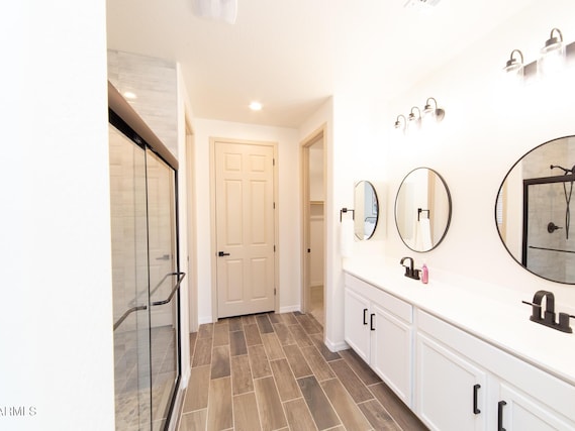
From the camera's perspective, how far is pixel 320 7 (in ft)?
4.30

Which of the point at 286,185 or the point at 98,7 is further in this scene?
the point at 286,185

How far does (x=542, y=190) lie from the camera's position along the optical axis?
1329 mm

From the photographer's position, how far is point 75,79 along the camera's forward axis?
362 millimetres

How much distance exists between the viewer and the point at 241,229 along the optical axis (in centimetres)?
308

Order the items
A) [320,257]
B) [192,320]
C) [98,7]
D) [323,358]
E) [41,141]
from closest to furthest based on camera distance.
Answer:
[41,141]
[98,7]
[323,358]
[192,320]
[320,257]

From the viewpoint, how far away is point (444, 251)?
188cm

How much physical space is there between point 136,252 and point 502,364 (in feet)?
5.94

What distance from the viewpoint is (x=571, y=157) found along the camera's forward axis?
121 cm

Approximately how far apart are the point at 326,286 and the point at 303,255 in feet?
2.38

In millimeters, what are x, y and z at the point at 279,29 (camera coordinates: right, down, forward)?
(-52, -1177, 1473)

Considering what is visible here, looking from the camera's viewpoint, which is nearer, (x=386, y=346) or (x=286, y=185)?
(x=386, y=346)

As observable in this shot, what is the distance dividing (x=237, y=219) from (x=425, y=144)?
2.24 metres

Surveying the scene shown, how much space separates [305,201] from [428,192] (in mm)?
1441

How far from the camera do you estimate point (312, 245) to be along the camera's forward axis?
4.36 m

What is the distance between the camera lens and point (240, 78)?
1998 mm

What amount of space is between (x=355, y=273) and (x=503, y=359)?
3.84ft

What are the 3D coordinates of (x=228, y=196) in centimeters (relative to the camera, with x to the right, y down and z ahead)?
(-76, -25, 302)

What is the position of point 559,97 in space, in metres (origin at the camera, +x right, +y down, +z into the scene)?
(1.45, -0.63, 1.24)

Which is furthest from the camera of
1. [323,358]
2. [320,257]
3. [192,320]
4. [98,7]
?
[320,257]

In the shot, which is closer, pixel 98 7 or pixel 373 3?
pixel 98 7

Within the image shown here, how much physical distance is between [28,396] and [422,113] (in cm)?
254

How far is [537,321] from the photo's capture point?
3.98ft
